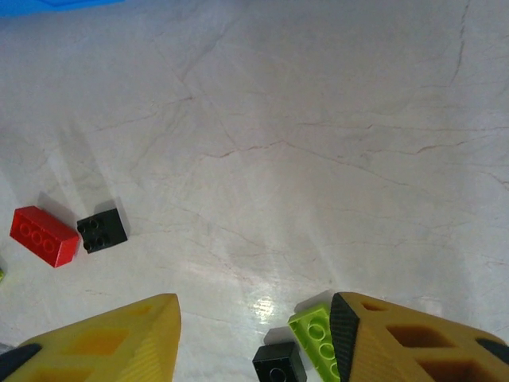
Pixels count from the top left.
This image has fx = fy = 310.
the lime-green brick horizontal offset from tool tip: right by 4.7 cm
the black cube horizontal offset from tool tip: right by 1.9 cm
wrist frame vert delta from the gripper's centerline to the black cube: down by 14.6 cm
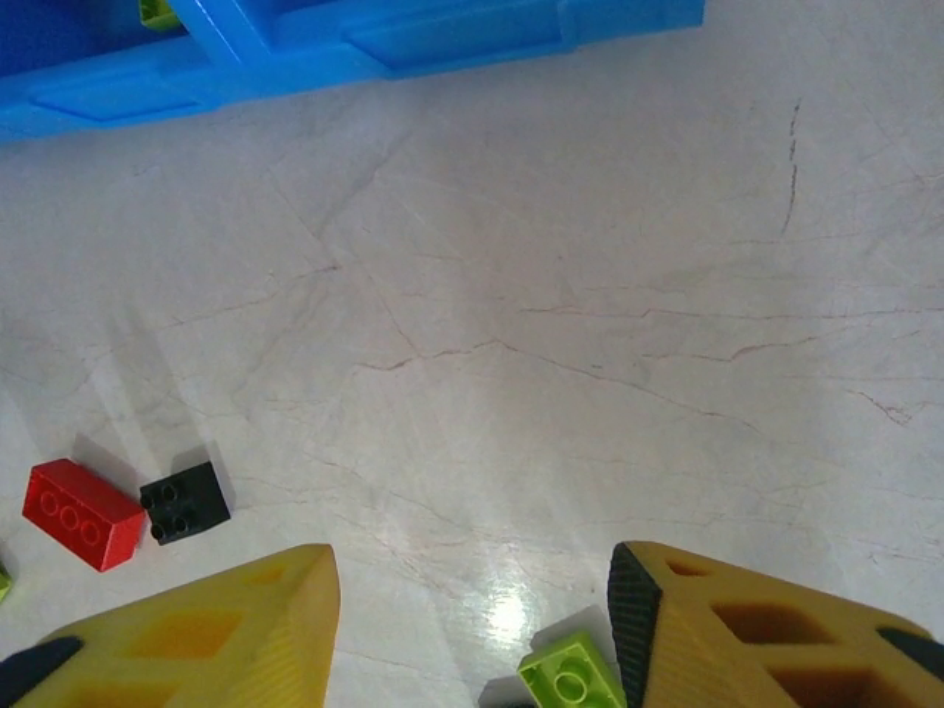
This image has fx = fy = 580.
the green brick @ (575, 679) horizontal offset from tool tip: right by 4.3 cm
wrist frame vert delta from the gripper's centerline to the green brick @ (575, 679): down by 14.9 cm
